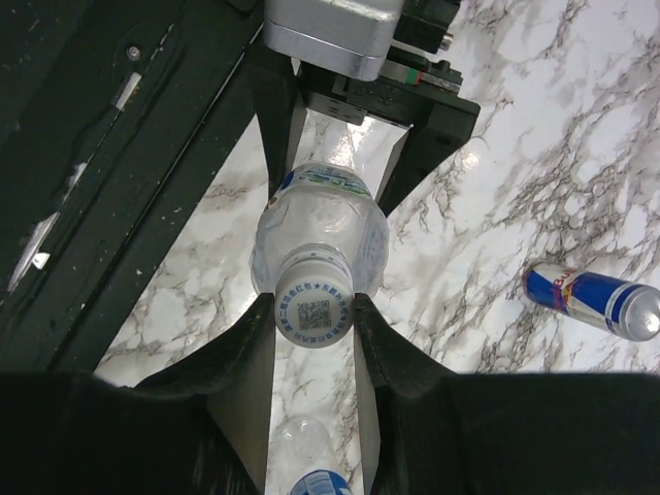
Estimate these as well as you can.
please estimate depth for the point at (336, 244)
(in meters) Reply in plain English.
The range from the camera to the point at (336, 244) is 0.176 m.
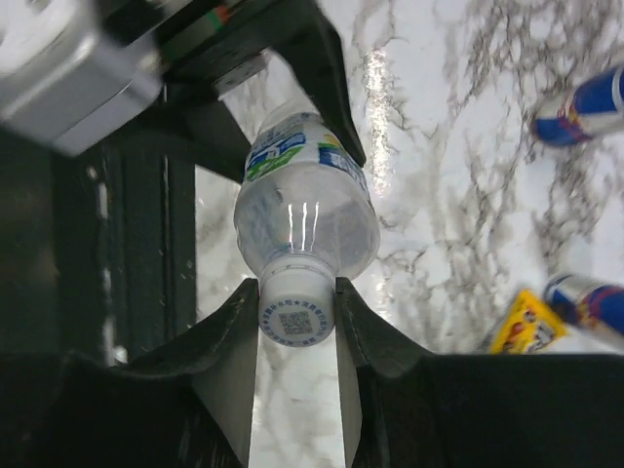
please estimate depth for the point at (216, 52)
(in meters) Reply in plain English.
The range from the camera to the point at (216, 52) is 0.153 m.
